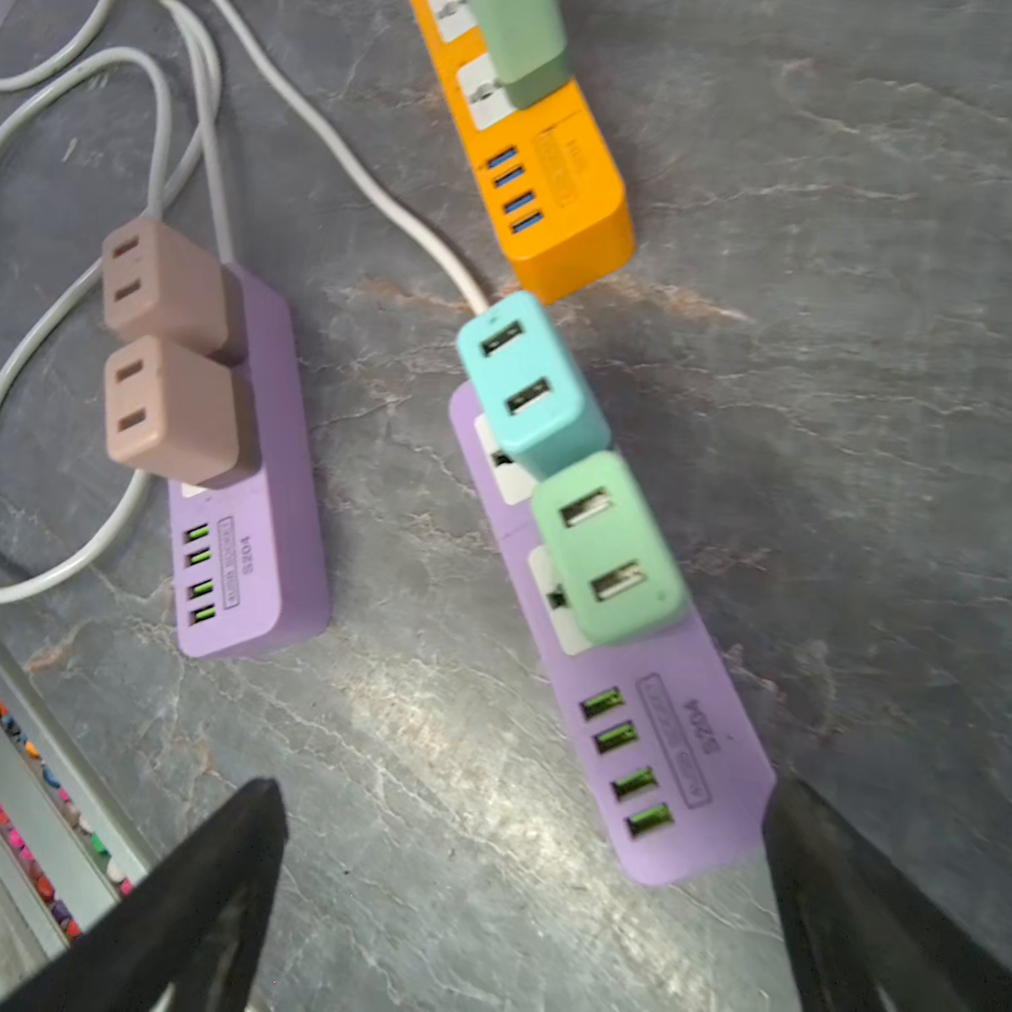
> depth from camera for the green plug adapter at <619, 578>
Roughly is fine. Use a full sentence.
From the lens, the green plug adapter at <619, 578> is about 13 centimetres away.
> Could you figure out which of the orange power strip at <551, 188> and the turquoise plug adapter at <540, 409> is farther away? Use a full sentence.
When the orange power strip at <551, 188> and the turquoise plug adapter at <540, 409> are compared by camera distance, the farther is the orange power strip.
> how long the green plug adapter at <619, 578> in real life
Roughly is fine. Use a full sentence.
The longest side of the green plug adapter at <619, 578> is approximately 4 centimetres.
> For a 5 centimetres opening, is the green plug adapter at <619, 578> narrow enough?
Yes
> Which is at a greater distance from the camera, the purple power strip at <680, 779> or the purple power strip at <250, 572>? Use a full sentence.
Comparing the purple power strip at <250, 572> and the purple power strip at <680, 779>, the more distant object is the purple power strip at <250, 572>.
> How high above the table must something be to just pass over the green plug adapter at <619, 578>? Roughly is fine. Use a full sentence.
The top of the green plug adapter at <619, 578> is 8 centimetres above the table.
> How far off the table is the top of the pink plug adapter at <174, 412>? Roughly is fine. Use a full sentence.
The top of the pink plug adapter at <174, 412> is 8 centimetres above the table.
